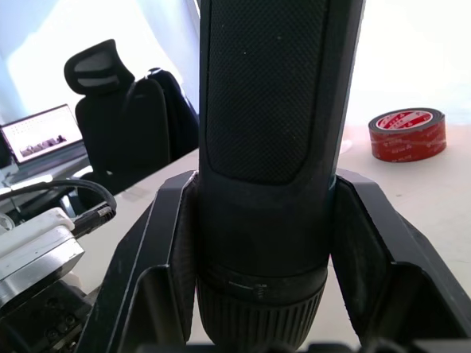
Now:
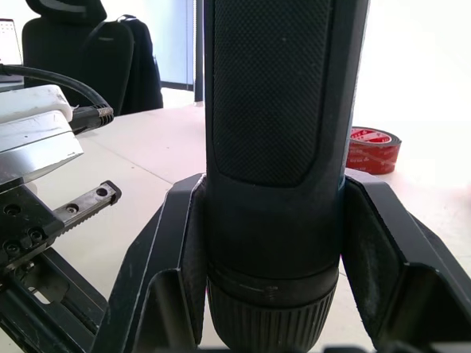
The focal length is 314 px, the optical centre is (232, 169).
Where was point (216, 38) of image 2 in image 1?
on the gripper
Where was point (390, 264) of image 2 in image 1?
on the gripper
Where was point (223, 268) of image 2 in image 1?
on the gripper
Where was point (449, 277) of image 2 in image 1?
on the gripper
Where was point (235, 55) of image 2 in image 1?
on the gripper
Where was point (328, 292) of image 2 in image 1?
on the gripper
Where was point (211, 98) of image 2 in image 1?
on the gripper
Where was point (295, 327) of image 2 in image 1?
on the gripper
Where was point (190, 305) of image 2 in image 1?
on the gripper
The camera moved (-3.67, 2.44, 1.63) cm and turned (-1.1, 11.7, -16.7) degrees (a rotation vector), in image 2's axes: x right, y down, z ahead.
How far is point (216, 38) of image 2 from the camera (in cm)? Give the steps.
Same point in image 1: it moves with the camera, so can't triangulate
Depth by eye: about 6.4 cm
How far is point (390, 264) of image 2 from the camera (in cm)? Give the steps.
Same point in image 1: it moves with the camera, so can't triangulate
Depth by eye: about 5.9 cm
